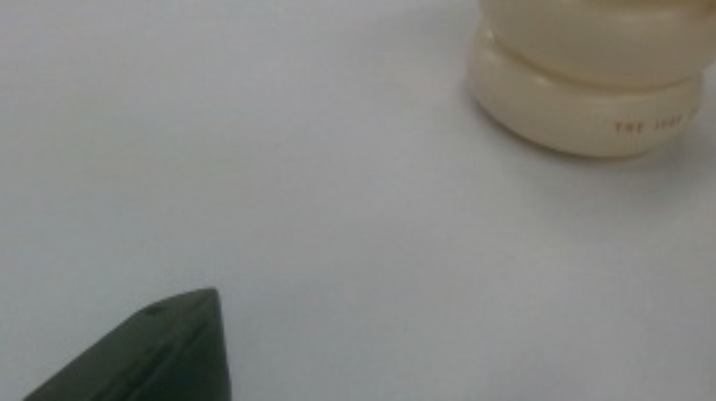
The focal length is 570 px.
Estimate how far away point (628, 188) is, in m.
0.225
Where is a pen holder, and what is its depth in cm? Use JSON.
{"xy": [602, 35], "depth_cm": 19.1}
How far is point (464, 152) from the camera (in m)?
0.230
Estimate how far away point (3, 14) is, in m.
0.269
